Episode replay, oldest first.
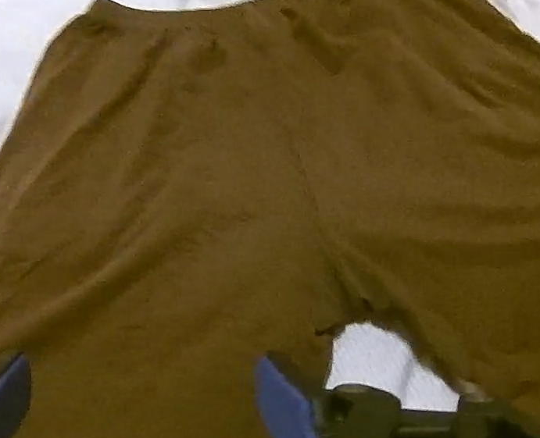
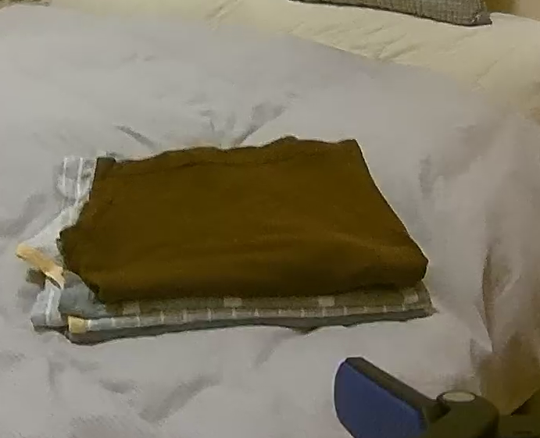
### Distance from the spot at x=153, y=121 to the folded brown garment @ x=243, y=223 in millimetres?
303

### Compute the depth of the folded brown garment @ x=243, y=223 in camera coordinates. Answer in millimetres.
526

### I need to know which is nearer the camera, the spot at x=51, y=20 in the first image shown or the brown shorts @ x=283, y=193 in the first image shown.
brown shorts @ x=283, y=193 in the first image shown

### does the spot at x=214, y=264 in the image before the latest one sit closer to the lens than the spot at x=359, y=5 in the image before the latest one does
yes

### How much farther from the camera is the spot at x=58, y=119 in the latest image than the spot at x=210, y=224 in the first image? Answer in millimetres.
342

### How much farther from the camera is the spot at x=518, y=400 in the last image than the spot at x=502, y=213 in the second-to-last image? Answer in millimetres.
284

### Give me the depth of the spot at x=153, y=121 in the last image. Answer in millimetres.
763

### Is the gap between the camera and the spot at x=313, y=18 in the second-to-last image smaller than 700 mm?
yes

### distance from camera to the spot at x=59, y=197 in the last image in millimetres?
575

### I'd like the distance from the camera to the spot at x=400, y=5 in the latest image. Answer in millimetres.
1121

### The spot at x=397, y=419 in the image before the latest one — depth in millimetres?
94

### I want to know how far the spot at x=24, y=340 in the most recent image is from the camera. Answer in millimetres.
413

